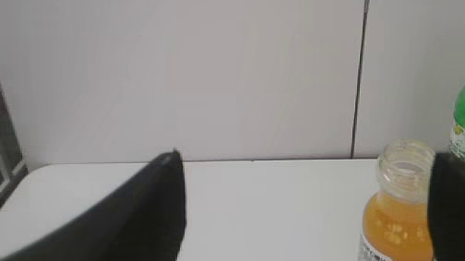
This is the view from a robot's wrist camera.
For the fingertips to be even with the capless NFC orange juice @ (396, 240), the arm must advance 13.4 cm.
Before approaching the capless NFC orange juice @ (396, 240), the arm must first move 6.0 cm right and 13.4 cm down.
